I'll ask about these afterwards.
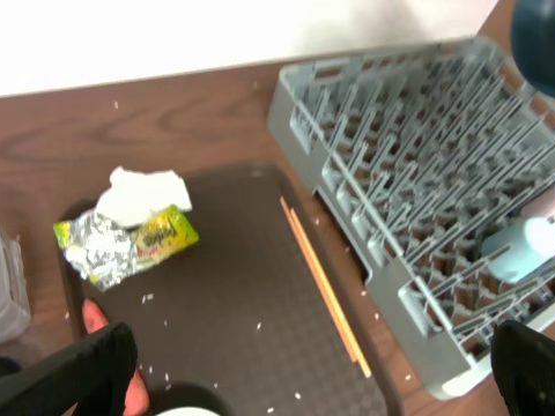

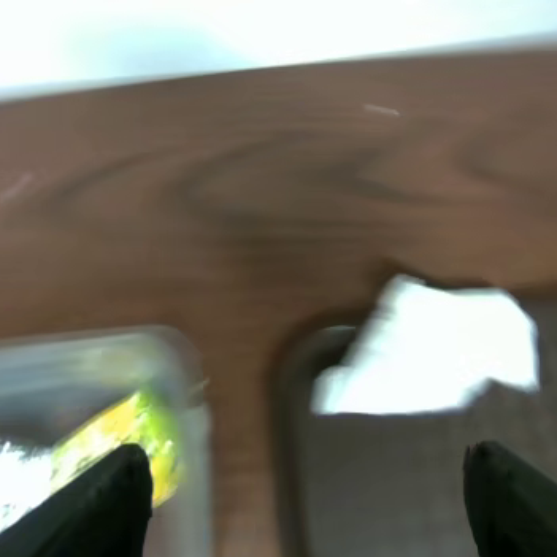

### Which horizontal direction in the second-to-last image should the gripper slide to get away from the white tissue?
Right.

